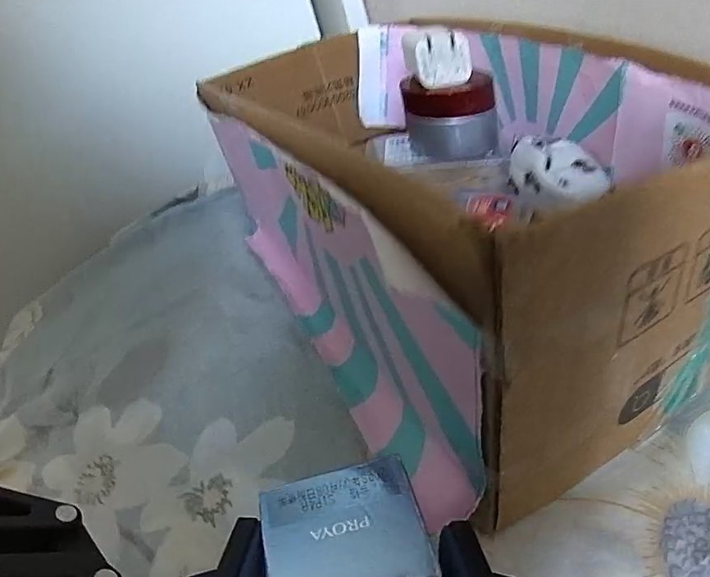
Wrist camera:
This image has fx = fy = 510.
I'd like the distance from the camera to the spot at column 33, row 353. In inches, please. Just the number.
11.8
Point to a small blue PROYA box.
column 346, row 550
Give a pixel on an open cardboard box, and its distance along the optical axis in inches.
column 636, row 306, 3.8 inches
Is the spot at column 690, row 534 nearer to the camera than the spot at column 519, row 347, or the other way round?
spot at column 519, row 347
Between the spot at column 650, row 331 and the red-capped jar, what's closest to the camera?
spot at column 650, row 331
